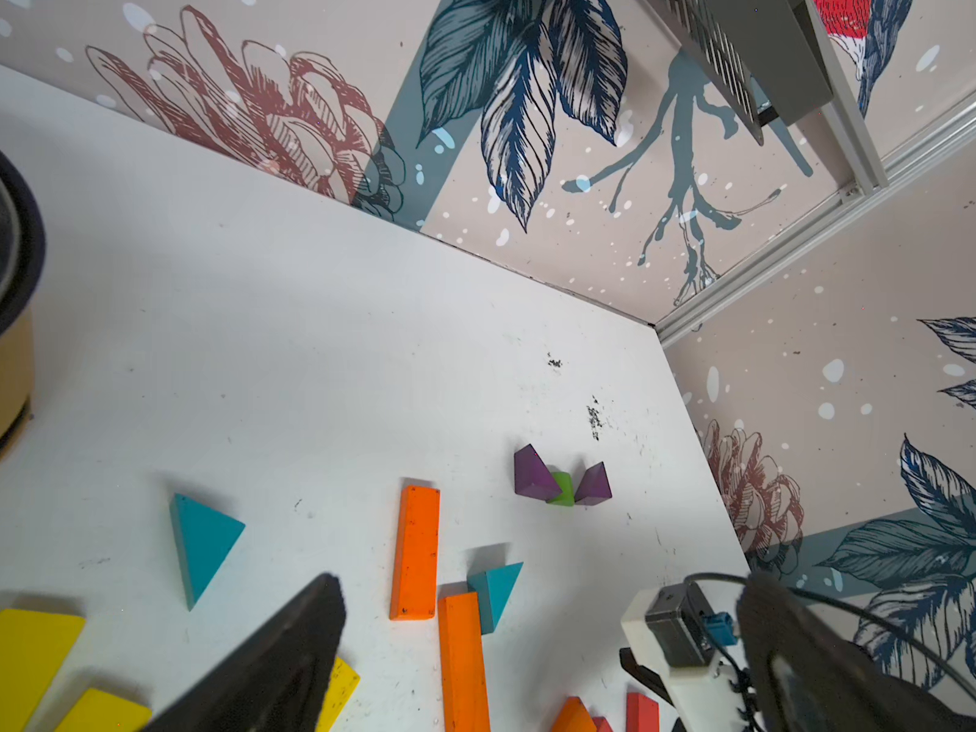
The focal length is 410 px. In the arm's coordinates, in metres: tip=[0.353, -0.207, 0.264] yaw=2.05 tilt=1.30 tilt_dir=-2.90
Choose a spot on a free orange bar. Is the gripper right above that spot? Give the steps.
Free orange bar: at (414, 583)
Where the gripper would land: (261, 695)
Gap right in the picture ≈ 0.073 m
Gap up in the picture ≈ 0.065 m
Picture right, in the arm's axes = (cos(yaw), sin(yaw)) = (cos(2.05), sin(2.05)) = (-0.461, 0.887)
Picture up, in the arm's axes = (-sin(yaw), cos(yaw)) = (-0.887, -0.461)
Move = gap right · picture right + gap up · picture up = 0.073 · (-0.461, 0.887) + 0.065 · (-0.887, -0.461) = (-0.091, 0.035) m
Target = tip + move = (0.353, -0.207) + (-0.091, 0.035) = (0.262, -0.172) m
Length of the move = √((-0.091)² + 0.035²) = 0.097 m
Lined up (within 0.02 m)? 0.097 ≥ 0.02, so no
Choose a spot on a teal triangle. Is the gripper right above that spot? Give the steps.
Teal triangle: at (207, 529)
Where the gripper would land: (261, 695)
Gap right in the picture ≈ -0.062 m
Gap up in the picture ≈ 0.063 m
Picture right, in the arm's axes = (cos(yaw), sin(yaw)) = (cos(2.05), sin(2.05)) = (-0.461, 0.887)
Picture up, in the arm's axes = (-sin(yaw), cos(yaw)) = (-0.887, -0.461)
Move = gap right · picture right + gap up · picture up = -0.062 · (-0.461, 0.887) + 0.063 · (-0.887, -0.461) = (-0.027, -0.084) m
Target = tip + move = (0.353, -0.207) + (-0.027, -0.084) = (0.326, -0.291) m
Length of the move = √((-0.027)² + (-0.084)²) = 0.088 m
Lined up (within 0.02 m)? 0.088 ≥ 0.02, so no
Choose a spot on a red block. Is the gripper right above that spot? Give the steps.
Red block: at (642, 707)
Where the gripper would land: (261, 695)
Gap right in the picture ≈ 0.316 m
Gap up in the picture ≈ 0.008 m (measured in the arm's xy plane; from this camera angle, the point appears below the landing spot)
Picture right, in the arm's axes = (cos(yaw), sin(yaw)) = (cos(2.05), sin(2.05)) = (-0.461, 0.887)
Picture up, in the arm's axes = (-sin(yaw), cos(yaw)) = (-0.887, -0.461)
Move = gap right · picture right + gap up · picture up = 0.316 · (-0.461, 0.887) + 0.008 · (-0.887, -0.461) = (-0.153, 0.277) m
Target = tip + move = (0.353, -0.207) + (-0.153, 0.277) = (0.200, 0.070) m
Length of the move = √((-0.153)² + 0.277²) = 0.316 m
Lined up (within 0.02 m)? 0.316 ≥ 0.02, so no
